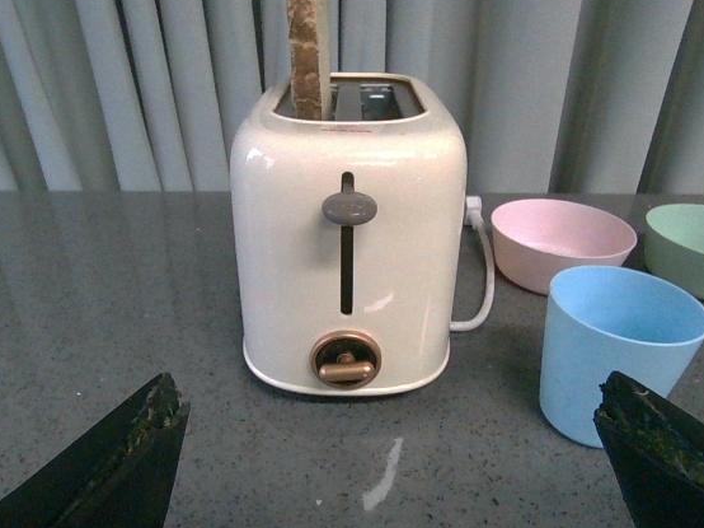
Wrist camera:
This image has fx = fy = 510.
Q1. If the photo were read like a map with north at the top, which of the toaster or the blue cup would be further south?
A1. The blue cup

Q2. Does the blue cup sit sideways between the toaster and the image's left edge?
A2. No

Q3. Scanning upward from the bottom edge of the image, which of the blue cup or the toaster do you hit last?
A3. The toaster

Q4. To slide the blue cup toward the centre of the photo, which side of it should you push on, right or left?
A4. Right

